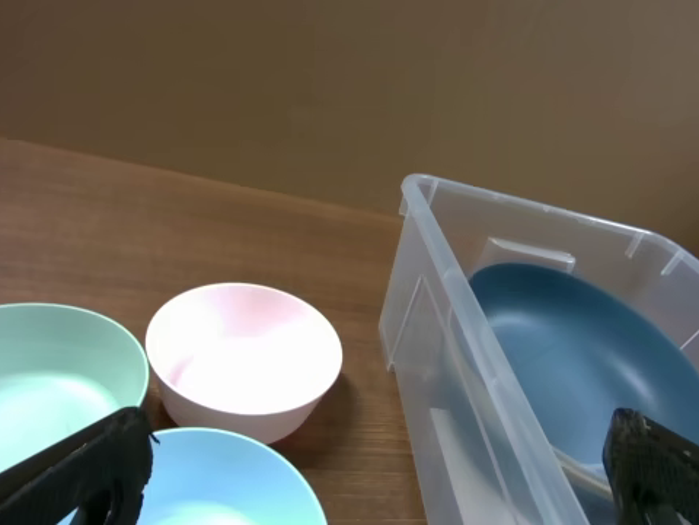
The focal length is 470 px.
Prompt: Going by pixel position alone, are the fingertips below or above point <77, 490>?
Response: In the camera image, the fingertips are above point <77, 490>.

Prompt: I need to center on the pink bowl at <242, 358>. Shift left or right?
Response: To bring the tool in line with the pink bowl at <242, 358>, nudge it left.

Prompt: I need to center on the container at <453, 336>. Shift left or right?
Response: To bring the tool in line with the container at <453, 336>, nudge it right.

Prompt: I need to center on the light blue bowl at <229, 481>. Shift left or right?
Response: To bring the tool in line with the light blue bowl at <229, 481>, nudge it left.

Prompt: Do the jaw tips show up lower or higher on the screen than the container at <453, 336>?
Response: In the photo, the jaw tips appear lower than the container at <453, 336>.

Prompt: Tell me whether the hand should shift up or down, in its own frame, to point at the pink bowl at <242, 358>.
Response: For pointing at the pink bowl at <242, 358>, the required vertical shift in the gripper's own frame is down.

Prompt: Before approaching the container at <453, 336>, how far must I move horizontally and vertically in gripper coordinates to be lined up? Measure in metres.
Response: Aligning the claw with the container at <453, 336> in the gripper frame takes 0.039 metres right and 0.074 metres down.

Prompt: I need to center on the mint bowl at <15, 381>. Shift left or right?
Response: To bring the tool in line with the mint bowl at <15, 381>, nudge it left.

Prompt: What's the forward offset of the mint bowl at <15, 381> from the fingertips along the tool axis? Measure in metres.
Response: The remaining forward travel before the fingers are even with the mint bowl at <15, 381> is 0.143 metres.

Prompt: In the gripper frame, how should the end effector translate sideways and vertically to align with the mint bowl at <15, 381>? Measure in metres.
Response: To center the mint bowl at <15, 381> on the tool axis, the gripper moves 0.212 metres left and 0.109 metres down.

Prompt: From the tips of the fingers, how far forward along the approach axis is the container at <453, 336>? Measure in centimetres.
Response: The approach depth from the fingertips to the container at <453, 336> is about 13.9 centimetres.

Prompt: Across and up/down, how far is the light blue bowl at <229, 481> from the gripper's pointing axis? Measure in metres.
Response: To center the light blue bowl at <229, 481> on the tool axis, the gripper moves 0.077 metres left and 0.132 metres down.

